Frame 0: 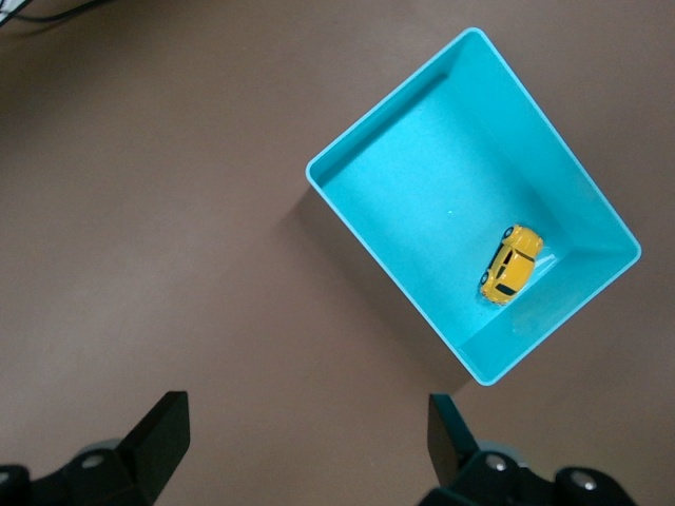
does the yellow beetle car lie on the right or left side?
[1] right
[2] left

1

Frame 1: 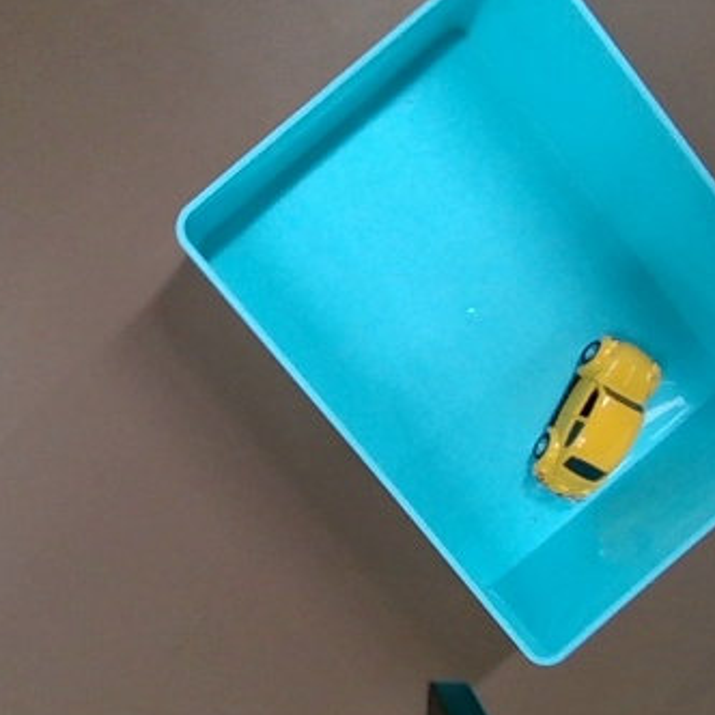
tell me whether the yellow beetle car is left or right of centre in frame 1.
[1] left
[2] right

2

